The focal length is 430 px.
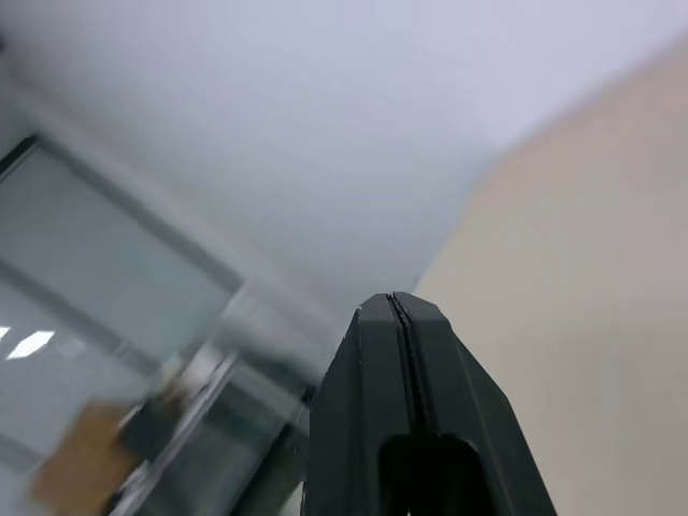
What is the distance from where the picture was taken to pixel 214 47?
836mm

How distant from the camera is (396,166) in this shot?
83.8 cm

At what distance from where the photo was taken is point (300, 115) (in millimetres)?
858

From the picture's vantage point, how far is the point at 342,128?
831mm

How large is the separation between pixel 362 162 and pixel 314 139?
4.52 inches

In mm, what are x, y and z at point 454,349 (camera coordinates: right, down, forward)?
(19, 15, 71)

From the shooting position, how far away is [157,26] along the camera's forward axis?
33.90 inches

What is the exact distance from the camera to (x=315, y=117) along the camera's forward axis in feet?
2.765

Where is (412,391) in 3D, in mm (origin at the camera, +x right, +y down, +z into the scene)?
(11, 21, 66)

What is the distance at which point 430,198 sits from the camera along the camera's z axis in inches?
33.65

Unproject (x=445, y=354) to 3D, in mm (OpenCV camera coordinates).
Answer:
(18, 16, 70)

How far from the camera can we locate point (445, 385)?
0.211 feet

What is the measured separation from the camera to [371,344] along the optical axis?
73 millimetres
